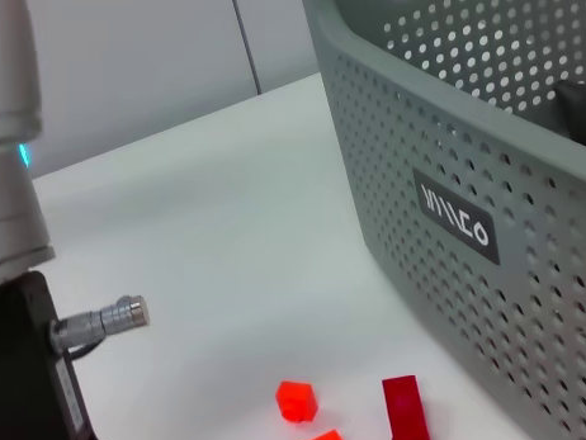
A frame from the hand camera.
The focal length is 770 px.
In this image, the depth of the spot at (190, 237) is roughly 53 cm.
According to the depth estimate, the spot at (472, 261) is 29 cm from the camera.
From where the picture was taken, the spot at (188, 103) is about 72 cm away.
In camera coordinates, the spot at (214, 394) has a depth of 39 cm.
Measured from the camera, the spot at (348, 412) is 36 cm away.
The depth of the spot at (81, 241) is 56 cm.
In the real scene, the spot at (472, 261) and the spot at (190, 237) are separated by 27 cm, point to point.
